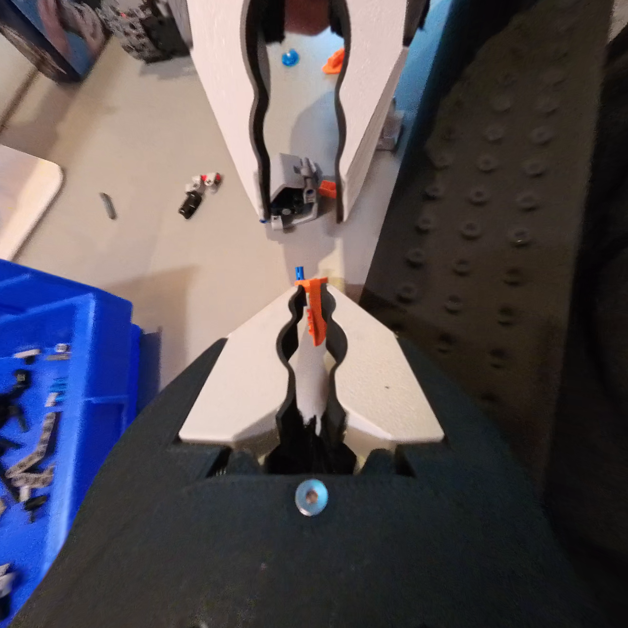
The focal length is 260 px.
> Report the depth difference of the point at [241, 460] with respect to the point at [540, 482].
-54 millimetres
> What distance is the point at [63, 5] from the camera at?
287 millimetres
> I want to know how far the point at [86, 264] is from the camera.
238 millimetres
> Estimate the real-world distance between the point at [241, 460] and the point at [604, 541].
158 millimetres
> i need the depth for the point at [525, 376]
121 millimetres
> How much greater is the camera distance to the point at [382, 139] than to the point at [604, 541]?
76 millimetres
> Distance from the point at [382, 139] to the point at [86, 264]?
272 millimetres
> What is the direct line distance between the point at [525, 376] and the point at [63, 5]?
545 millimetres
